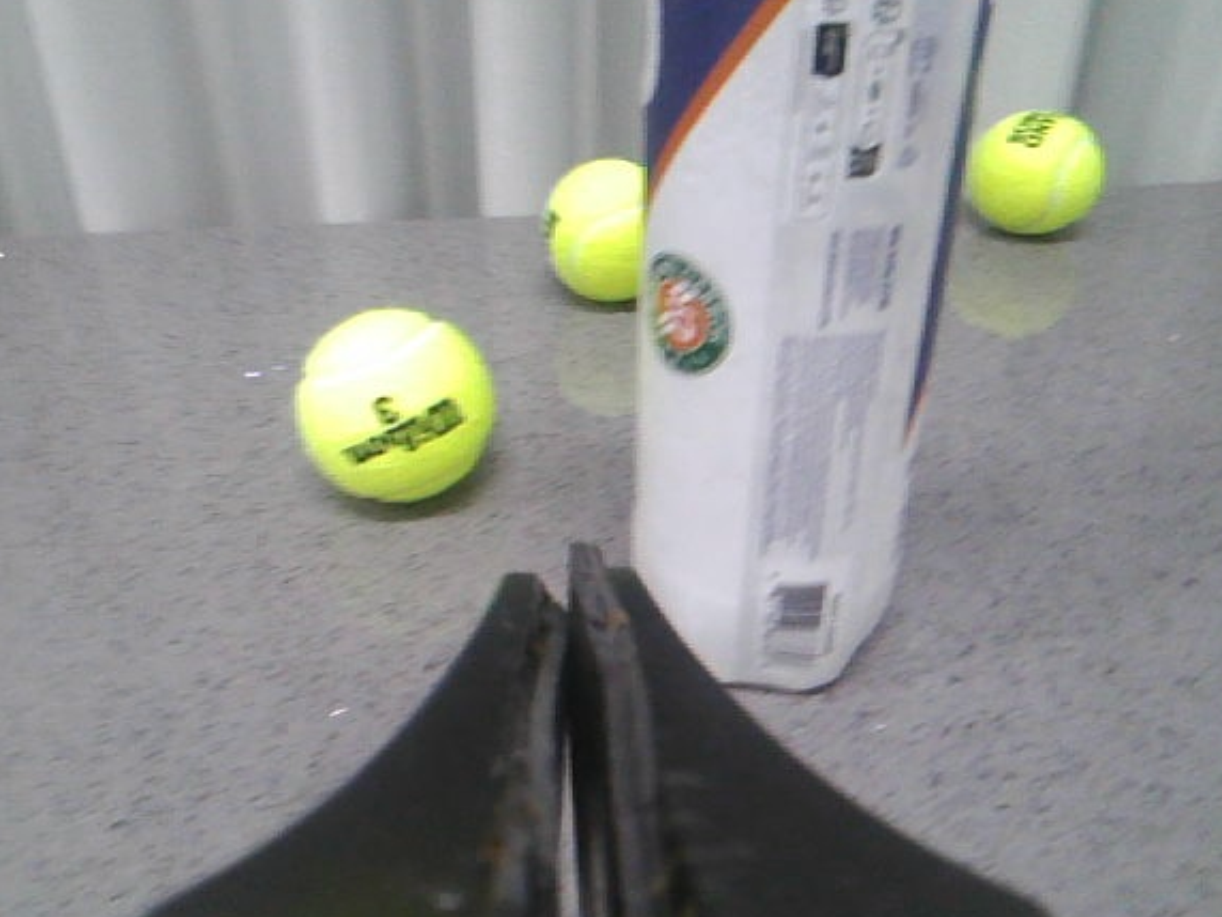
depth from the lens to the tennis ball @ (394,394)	34.2 centimeters.
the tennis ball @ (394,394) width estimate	6.7 centimeters.
